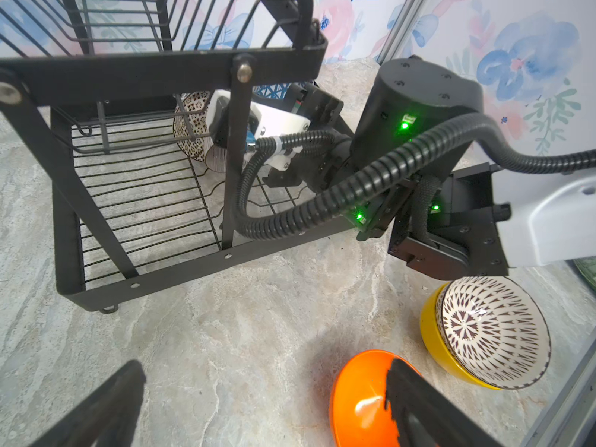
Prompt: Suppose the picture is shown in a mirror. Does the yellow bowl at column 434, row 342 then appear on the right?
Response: no

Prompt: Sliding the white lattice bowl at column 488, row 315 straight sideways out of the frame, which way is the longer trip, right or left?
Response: left

